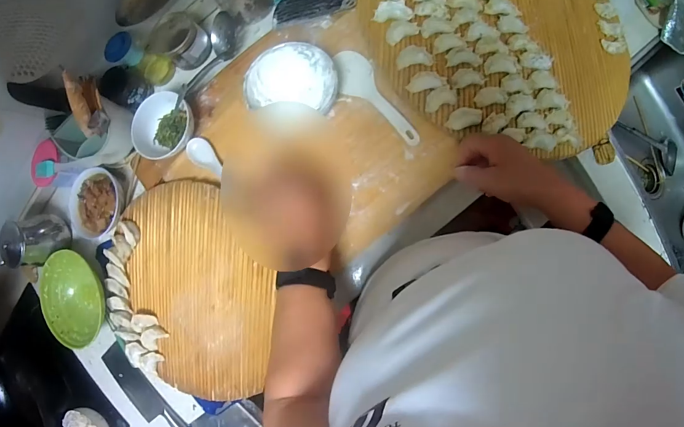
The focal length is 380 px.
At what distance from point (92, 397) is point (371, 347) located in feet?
2.609

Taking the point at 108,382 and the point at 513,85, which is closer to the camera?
the point at 513,85

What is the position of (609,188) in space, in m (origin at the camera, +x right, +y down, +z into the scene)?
(0.502, -0.066, 0.585)

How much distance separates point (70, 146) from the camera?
529 mm

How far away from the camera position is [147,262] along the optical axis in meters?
0.608

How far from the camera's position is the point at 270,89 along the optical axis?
1.828ft

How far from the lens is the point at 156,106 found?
0.580 m

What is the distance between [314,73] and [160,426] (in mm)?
747

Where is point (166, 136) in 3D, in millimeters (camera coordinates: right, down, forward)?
(-299, -140, 595)

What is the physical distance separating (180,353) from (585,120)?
829mm

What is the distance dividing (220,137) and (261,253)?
208 mm

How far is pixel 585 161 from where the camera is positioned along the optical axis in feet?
1.926

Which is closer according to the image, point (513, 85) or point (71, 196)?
point (513, 85)

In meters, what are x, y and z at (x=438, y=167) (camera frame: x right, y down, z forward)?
(0.146, -0.072, 0.563)

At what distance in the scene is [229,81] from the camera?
61.0cm

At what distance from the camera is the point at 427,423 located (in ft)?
0.622

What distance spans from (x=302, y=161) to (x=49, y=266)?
0.567 metres

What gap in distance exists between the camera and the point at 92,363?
668mm

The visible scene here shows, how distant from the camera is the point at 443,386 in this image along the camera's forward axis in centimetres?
20.4

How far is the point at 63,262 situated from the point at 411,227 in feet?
2.262
